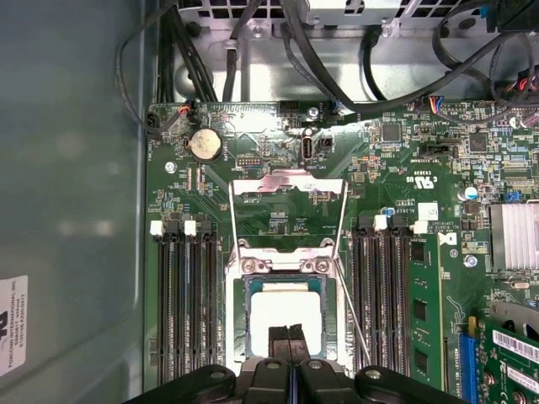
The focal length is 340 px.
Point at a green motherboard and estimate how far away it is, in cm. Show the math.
Location: (343, 170)
Opposite edges: (146, 242), (491, 255)
Size in pixels = √((491 - 146)² + (255 - 242)²) = 345 px
True size ≈ 22.4 cm
Depth = focal length × true size / size in pixels = 340 × 22.4 / 345 = 22.1 cm
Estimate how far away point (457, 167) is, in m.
0.22
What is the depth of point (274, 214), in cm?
21.8
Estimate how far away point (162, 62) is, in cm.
24.0
